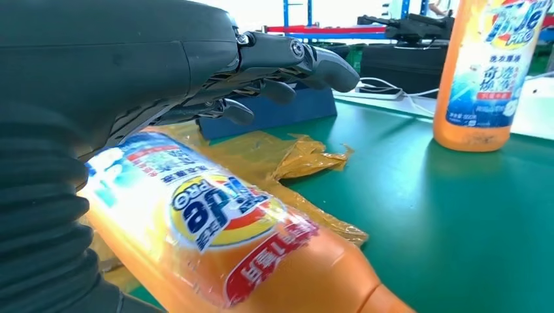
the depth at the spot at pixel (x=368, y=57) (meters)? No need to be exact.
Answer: roughly 0.74 m
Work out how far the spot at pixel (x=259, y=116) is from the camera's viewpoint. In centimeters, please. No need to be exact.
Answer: roughly 47 cm
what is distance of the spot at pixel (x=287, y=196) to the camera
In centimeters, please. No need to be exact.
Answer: roughly 28 cm
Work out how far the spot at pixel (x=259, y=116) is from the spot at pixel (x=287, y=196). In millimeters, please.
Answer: roughly 224 mm
